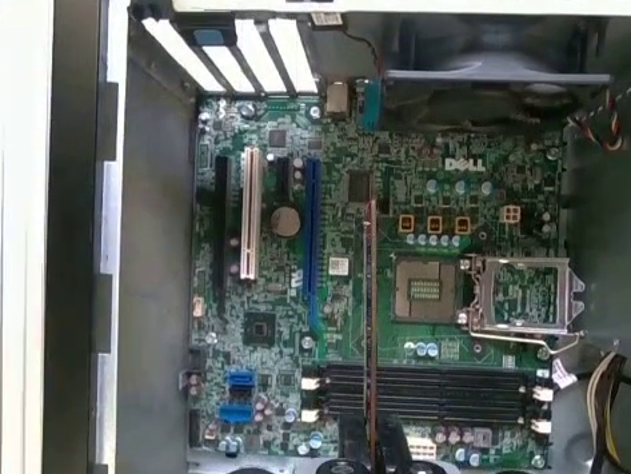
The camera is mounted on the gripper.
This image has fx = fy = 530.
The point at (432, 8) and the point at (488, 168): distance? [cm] 16.9 centimeters
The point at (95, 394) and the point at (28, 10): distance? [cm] 31.6 centimeters
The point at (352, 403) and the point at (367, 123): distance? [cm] 18.5 centimeters
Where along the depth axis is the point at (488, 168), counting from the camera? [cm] 34.6 centimeters
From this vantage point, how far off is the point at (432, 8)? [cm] 19.8 centimeters
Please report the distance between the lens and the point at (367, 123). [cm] 34.7 centimeters
